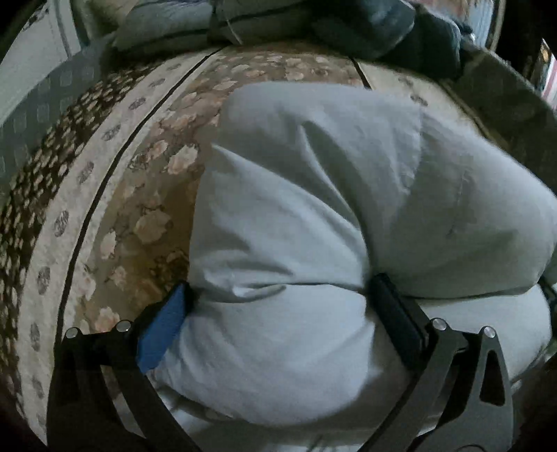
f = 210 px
Along the viewing direction, how far away is the folded white padded garment located at x=313, y=216?
=> Estimated at 3.7 in.
the spot at x=141, y=210 or the spot at x=321, y=218 nearer to camera
=> the spot at x=321, y=218
Now determine: the spot at x=344, y=259 or the spot at x=120, y=251, which is farther from the camera?
=> The spot at x=120, y=251 is deeper.
In this picture, how far from the camera is the spot at x=189, y=71?
=> About 16.8 in.
What distance is the spot at x=258, y=178 from the camera at?
=> Roughly 3.8 in.
